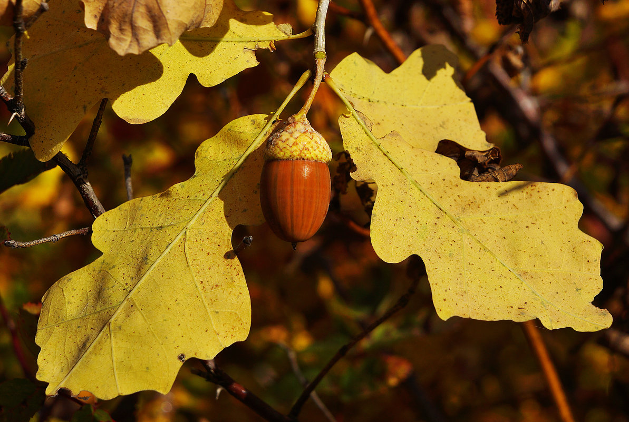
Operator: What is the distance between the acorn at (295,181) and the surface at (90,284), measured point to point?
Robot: approximately 5.6 centimetres
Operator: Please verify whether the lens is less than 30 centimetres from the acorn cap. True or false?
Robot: true
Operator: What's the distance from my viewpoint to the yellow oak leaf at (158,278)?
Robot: approximately 16.2 centimetres
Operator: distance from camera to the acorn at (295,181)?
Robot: approximately 16.4 centimetres
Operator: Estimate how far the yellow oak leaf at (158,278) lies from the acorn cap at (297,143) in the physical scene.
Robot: approximately 4.6 centimetres
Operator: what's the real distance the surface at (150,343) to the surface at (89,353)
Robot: approximately 1.4 centimetres
